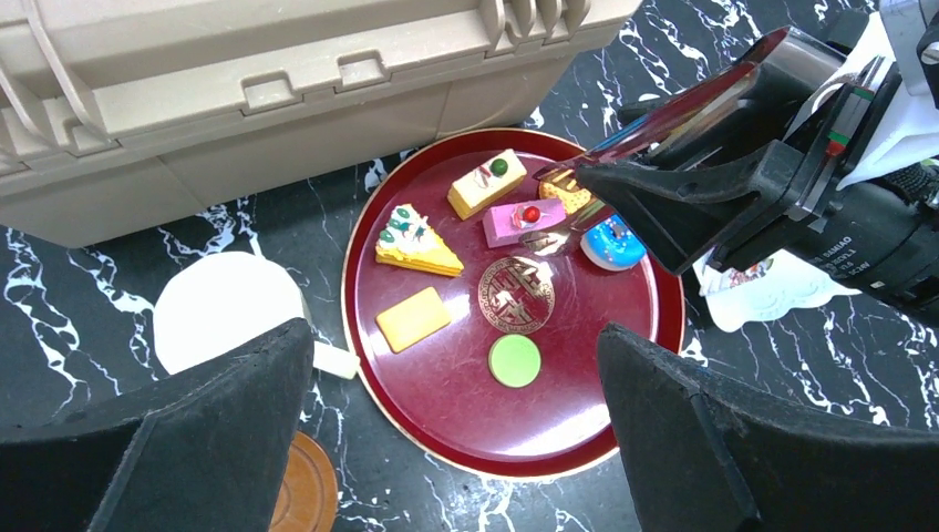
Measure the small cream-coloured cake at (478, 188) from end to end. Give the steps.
Actual size ≈ 7.2 cm
Opposite edges: (453, 206), (521, 160)
Size in the image = √((521 − 453)² + (206 − 160)²) = 82 px
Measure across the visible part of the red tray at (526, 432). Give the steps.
Actual size ≈ 29.8 cm
Opposite edges: (398, 168), (610, 452)
Size in the image = √((610 − 398)² + (452 − 168)²) = 354 px
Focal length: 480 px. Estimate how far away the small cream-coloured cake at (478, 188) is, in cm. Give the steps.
Distance = focal length × actual size ÷ size in the image = 480 × 7.2 ÷ 82 = 42.1 cm
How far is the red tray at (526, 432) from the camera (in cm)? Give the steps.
Distance = focal length × actual size ÷ size in the image = 480 × 29.8 ÷ 354 = 40.4 cm
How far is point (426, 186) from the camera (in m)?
0.433
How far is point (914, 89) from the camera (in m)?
0.146
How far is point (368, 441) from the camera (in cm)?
38.1
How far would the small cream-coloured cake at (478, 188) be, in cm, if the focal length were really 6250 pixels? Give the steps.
Distance = focal length × actual size ÷ size in the image = 6250 × 7.2 ÷ 82 = 548.8 cm
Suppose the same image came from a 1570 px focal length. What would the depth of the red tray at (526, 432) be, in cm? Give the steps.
Distance = focal length × actual size ÷ size in the image = 1570 × 29.8 ÷ 354 = 132.2 cm
